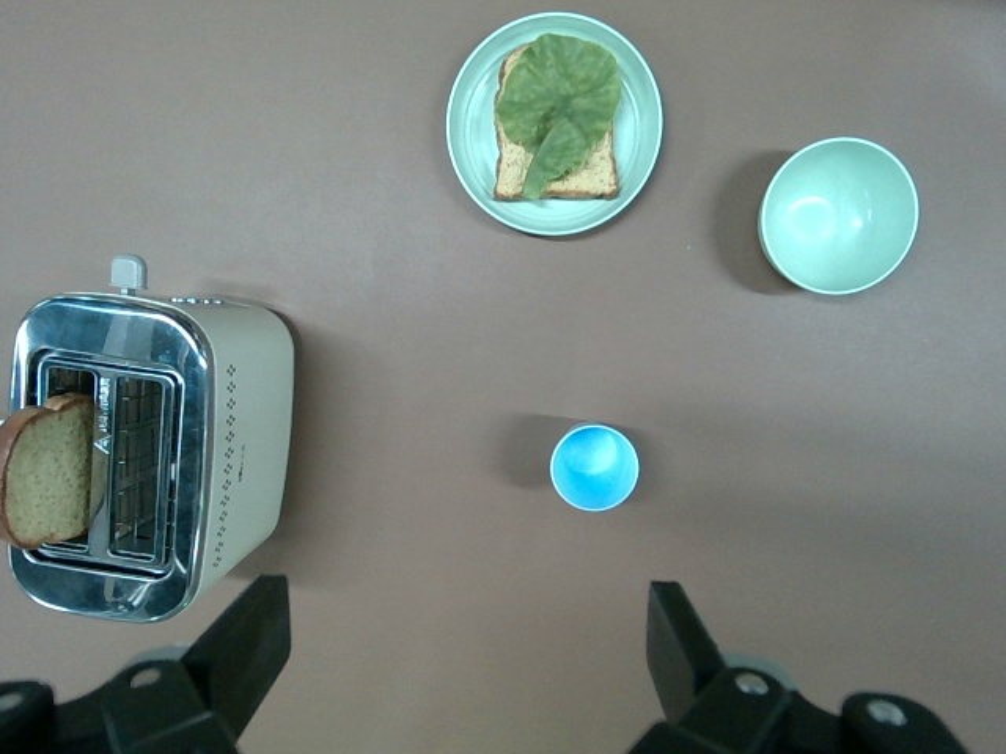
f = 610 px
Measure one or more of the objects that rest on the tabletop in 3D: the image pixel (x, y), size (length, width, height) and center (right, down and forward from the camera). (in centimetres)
mint green bowl: [840, 215]; [13.2, 12.9, 4.5]; [30.5, -14.6, 56.0] cm
mint green plate: [472, 150]; [19.9, 19.9, 1.7]; [4.8, -23.6, 57.9] cm
blue cup: [593, 467]; [7.9, 6.9, 6.3]; [8.6, 8.3, 58.5] cm

